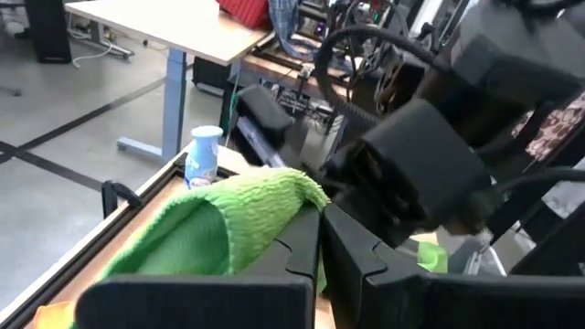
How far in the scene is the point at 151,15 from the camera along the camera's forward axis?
152.6cm

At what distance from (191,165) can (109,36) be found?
152.71 inches

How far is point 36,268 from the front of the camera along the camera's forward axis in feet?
4.236

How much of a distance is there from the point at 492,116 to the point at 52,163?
89.66 inches

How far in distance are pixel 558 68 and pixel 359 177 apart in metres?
0.103

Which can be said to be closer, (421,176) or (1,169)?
(421,176)

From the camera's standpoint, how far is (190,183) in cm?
56.8

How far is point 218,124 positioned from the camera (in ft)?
8.585

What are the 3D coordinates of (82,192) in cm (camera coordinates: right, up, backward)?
(-121.5, -14.5, -168.1)

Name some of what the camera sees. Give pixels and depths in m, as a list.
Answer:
- green towel (273, 212): 0.092 m

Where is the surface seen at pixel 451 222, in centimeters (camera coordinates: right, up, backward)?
(7.1, -2.5, -13.3)

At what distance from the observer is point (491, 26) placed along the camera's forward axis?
14.1 centimetres

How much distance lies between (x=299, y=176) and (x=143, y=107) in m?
2.849

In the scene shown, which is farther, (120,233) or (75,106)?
(75,106)

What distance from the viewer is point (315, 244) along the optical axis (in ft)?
0.237

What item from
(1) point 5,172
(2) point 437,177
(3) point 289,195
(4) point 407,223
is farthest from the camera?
(1) point 5,172

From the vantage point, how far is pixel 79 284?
48.7cm

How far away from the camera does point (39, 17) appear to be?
2535mm
